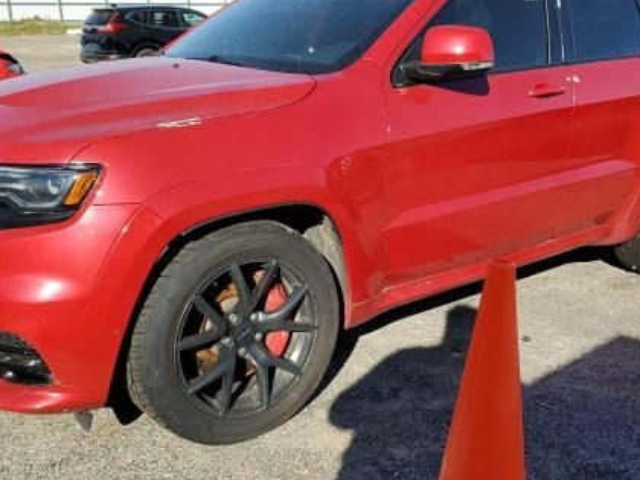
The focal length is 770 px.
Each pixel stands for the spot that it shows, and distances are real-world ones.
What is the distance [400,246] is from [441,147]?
17.2 inches

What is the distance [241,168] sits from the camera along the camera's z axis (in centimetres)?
259

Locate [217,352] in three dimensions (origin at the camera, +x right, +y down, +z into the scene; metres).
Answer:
(-0.37, 0.40, 2.79)

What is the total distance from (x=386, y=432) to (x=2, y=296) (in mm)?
1450

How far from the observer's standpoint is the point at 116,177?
240 cm

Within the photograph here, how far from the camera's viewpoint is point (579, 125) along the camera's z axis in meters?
3.69

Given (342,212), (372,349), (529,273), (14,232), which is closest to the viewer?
(14,232)

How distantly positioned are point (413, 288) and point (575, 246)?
1.20 m

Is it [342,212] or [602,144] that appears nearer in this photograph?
[342,212]

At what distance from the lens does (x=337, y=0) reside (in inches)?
139

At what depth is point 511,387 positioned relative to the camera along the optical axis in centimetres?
186

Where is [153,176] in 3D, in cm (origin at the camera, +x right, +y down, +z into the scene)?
(-53, -20, 244)

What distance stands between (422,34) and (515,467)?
1.89 m

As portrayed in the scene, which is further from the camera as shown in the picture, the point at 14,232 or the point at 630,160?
the point at 630,160

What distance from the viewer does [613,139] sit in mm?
3888

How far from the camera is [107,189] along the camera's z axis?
239cm

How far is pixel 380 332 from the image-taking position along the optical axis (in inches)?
151

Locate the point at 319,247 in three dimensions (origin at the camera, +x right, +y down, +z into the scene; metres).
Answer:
(0.00, 0.03, 3.00)

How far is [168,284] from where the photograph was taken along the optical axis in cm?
255

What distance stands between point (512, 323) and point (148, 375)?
128 centimetres

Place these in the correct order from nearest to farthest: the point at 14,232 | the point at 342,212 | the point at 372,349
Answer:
the point at 14,232 < the point at 342,212 < the point at 372,349

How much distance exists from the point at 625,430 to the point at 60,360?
6.82 feet

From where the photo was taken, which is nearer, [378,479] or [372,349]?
[378,479]
